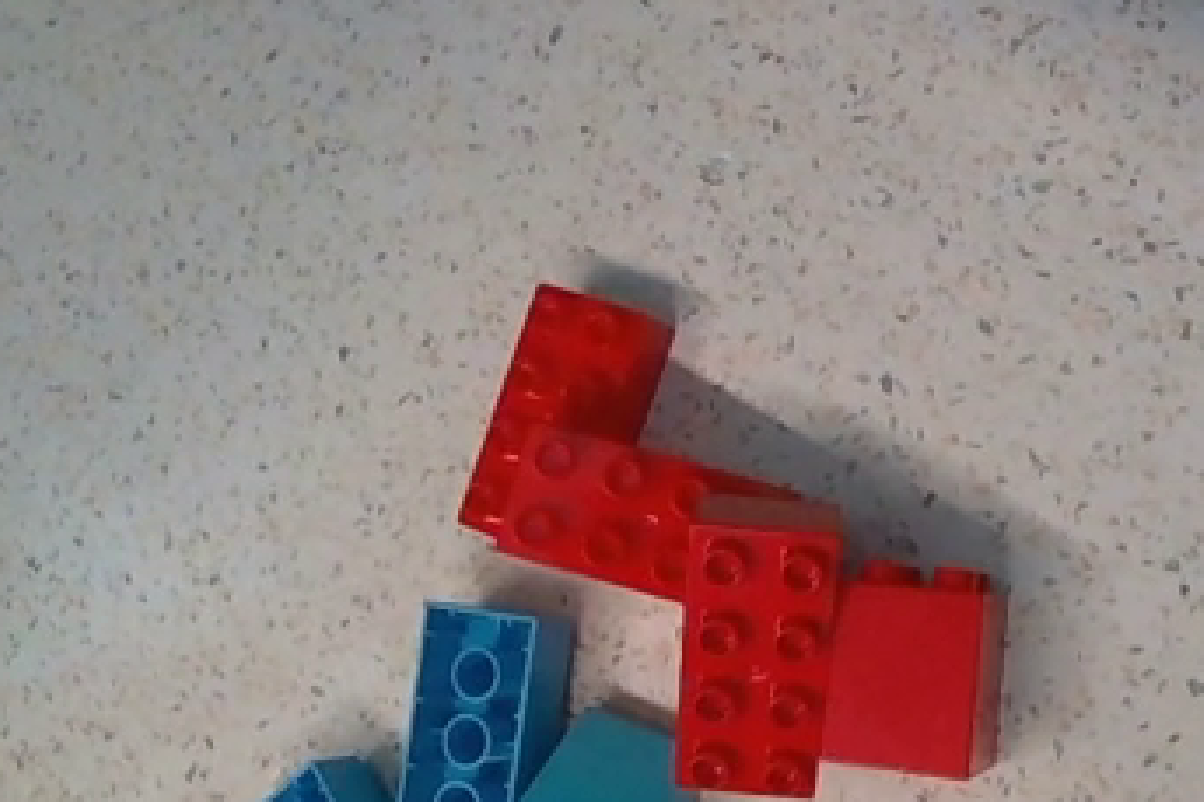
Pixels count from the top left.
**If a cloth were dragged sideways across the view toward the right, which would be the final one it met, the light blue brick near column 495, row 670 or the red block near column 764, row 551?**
the red block

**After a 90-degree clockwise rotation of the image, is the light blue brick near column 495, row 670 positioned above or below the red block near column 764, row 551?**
above

